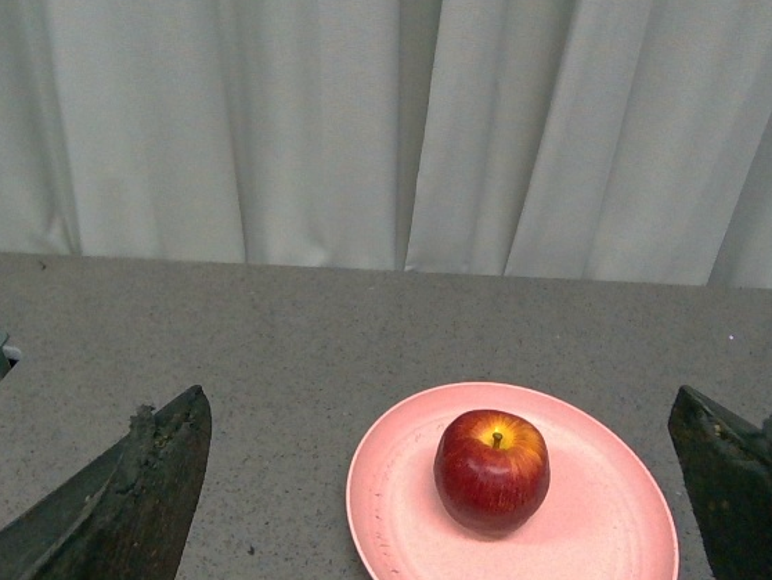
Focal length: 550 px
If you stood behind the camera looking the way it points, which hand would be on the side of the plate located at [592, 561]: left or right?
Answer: Right.
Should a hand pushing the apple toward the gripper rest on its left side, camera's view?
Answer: No.
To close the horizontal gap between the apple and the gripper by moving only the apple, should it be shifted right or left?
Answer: Left.
